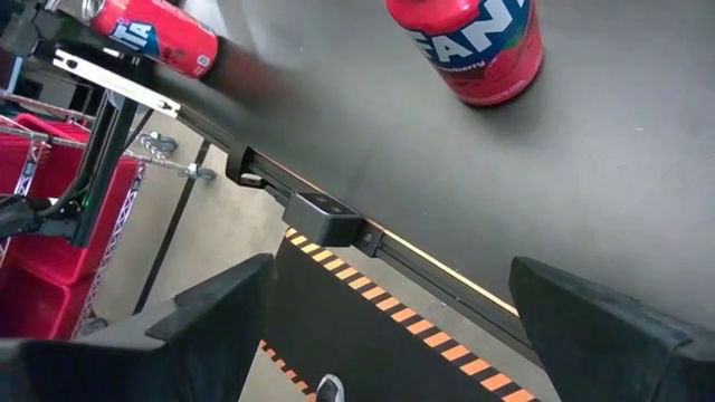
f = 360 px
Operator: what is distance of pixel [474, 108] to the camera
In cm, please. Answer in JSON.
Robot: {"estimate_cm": 26.2}
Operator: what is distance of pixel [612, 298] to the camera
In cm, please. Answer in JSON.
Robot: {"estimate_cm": 7.6}
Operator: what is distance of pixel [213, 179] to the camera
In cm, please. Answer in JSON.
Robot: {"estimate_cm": 179.0}
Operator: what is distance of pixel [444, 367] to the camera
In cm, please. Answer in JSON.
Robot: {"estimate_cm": 105.6}
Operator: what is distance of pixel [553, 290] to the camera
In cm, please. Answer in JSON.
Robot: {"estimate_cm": 8.5}
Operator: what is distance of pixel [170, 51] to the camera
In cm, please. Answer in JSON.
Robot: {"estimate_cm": 40.1}
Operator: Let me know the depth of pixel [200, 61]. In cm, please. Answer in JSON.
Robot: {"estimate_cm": 42.8}
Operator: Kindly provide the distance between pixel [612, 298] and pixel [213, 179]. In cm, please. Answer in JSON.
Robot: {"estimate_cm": 188.6}
